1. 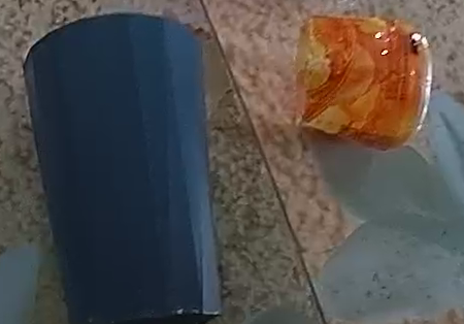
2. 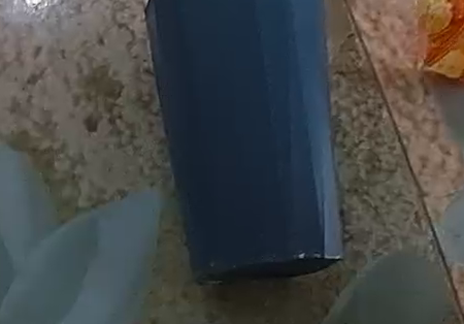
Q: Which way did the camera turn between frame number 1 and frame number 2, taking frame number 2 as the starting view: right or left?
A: right
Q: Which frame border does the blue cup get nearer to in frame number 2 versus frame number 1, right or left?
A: right
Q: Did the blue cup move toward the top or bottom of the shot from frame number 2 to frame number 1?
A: bottom
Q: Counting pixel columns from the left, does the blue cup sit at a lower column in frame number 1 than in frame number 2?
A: yes
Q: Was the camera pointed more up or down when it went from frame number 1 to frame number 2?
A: down
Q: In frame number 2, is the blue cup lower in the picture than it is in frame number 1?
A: no
